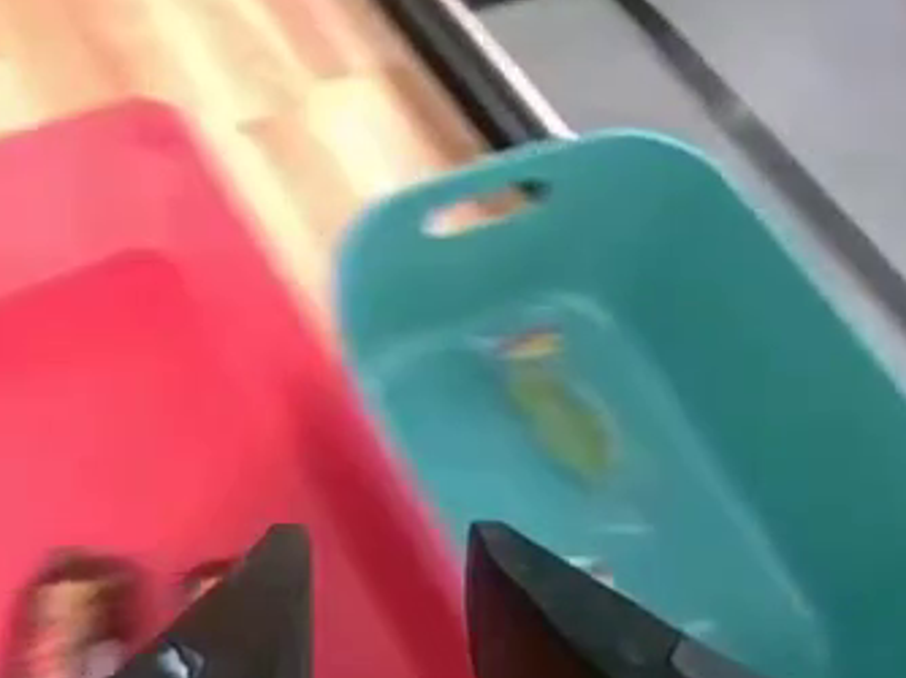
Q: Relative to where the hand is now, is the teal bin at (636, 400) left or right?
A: Right.
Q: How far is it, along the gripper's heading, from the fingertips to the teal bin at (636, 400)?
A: Around 226mm.
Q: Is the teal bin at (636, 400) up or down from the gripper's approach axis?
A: Down.
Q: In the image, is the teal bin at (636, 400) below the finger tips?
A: No.
